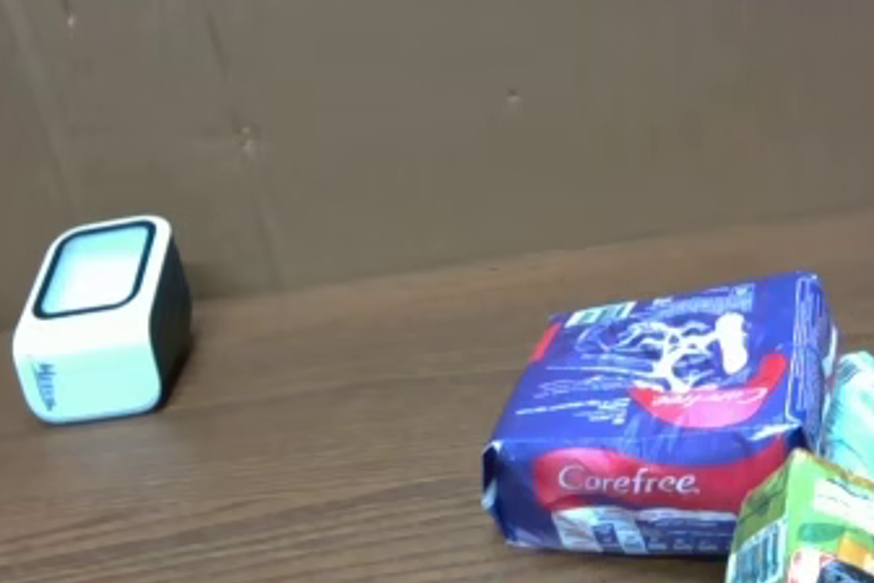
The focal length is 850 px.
To set a sponge in the same half of the image as the purple Carefree pack at 667,402, should the robot put it in the left or right half?

right

To push the purple Carefree pack at 667,402 out of the shot without it ever being centred, should the camera turn left or right?

left

